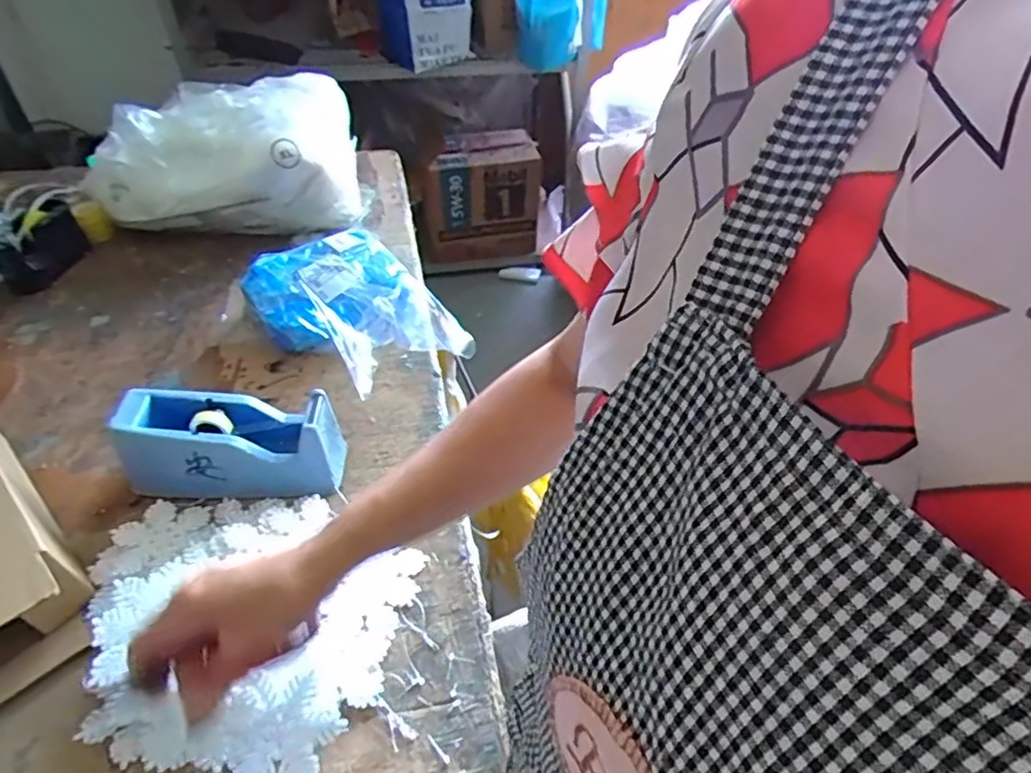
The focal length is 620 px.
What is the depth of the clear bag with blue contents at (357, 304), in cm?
79.6
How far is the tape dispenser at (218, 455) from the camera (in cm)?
62.8
